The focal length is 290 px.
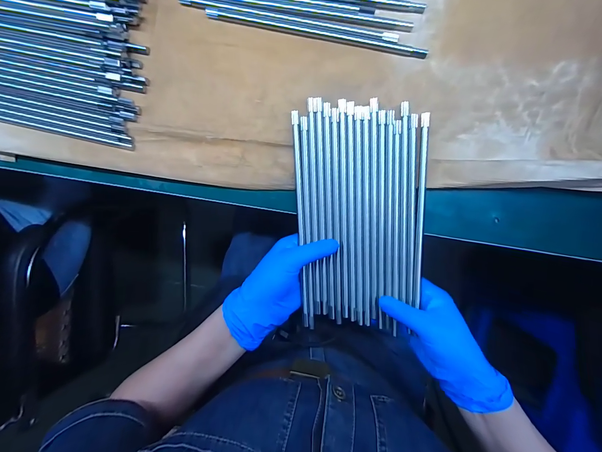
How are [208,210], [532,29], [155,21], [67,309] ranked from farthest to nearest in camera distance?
[208,210]
[67,309]
[155,21]
[532,29]

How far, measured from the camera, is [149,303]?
1.046 m

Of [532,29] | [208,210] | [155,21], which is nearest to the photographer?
[532,29]

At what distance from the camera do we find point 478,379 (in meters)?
0.287

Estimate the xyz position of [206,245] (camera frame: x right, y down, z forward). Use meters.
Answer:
(-0.369, 0.074, 1.133)

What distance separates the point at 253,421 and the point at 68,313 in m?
0.688

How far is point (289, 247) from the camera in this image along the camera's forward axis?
0.315 meters

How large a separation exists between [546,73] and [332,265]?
0.290 metres

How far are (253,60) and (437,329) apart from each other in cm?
34.3

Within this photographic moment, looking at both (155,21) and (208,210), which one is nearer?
(155,21)

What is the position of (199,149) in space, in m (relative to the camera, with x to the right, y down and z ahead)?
(-0.113, -0.085, 0.322)

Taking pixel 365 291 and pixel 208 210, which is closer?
pixel 365 291

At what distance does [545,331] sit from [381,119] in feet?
2.417

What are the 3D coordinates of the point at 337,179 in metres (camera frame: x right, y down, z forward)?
(0.040, -0.051, 0.315)

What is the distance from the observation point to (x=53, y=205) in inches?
22.21

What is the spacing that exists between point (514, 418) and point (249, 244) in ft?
1.245

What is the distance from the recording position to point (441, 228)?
32.5 centimetres

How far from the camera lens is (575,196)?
0.309 meters

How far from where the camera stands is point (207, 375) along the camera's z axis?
31.5 cm

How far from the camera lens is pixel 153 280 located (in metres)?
1.053

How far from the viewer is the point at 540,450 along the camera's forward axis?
0.943ft

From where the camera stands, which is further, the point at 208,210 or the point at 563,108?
the point at 208,210

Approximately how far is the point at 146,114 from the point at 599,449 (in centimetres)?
98.0
